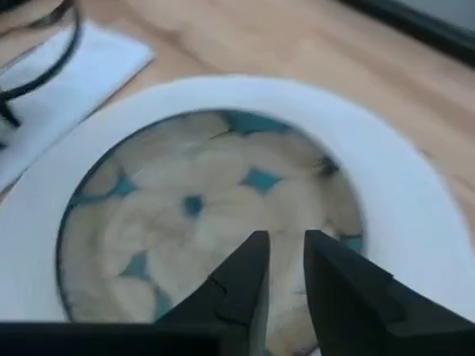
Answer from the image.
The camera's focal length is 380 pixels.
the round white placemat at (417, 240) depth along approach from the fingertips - 15 cm
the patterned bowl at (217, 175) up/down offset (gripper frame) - Down 5 cm
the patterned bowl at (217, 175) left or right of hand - Left
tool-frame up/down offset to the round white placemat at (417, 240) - Down 8 cm
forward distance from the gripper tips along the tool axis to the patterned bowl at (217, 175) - 19 cm
